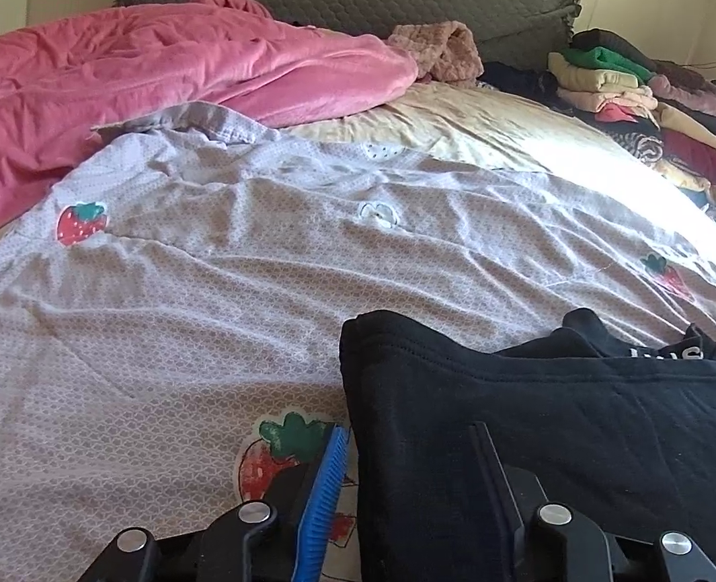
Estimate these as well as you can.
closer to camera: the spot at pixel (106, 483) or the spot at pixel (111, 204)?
The spot at pixel (106, 483) is closer.

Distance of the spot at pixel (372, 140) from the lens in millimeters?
Its depth is about 615 millimetres.

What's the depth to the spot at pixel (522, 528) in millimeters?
Roughly 67 millimetres from the viewpoint.

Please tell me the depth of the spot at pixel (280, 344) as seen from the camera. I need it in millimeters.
About 217 millimetres.

